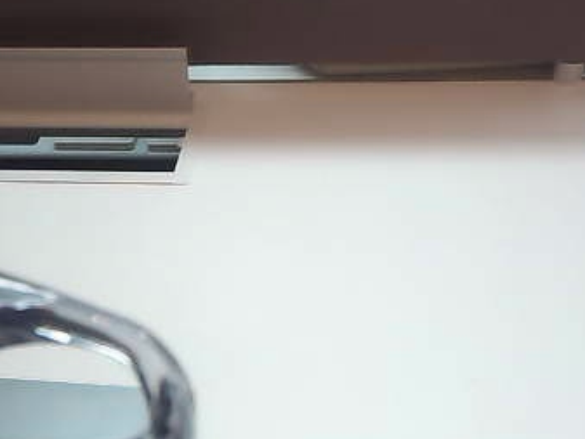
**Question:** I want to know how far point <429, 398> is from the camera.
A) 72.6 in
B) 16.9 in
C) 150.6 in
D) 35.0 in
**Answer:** B) 16.9 in

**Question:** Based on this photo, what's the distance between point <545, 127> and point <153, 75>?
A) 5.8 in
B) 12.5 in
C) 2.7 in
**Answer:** B) 12.5 in

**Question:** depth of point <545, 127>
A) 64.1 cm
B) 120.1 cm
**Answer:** A) 64.1 cm

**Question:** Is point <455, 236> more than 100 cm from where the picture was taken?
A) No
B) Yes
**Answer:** A) No

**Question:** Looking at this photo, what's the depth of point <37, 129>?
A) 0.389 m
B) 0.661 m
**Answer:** B) 0.661 m

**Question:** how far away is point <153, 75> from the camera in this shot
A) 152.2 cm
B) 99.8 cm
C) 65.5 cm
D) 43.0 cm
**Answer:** C) 65.5 cm

